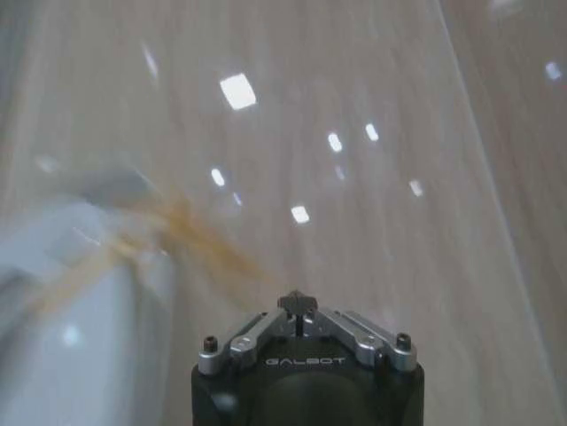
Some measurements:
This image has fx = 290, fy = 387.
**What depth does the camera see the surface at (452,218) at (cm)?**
The surface at (452,218) sits about 28.3 centimetres away.

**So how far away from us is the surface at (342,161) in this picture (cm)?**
The depth is 31.5 centimetres.

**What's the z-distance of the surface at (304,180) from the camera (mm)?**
Its depth is about 318 millimetres.

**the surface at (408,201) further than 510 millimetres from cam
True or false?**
false

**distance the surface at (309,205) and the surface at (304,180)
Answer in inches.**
About 0.9 inches apart.

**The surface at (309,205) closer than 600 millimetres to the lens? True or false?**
true

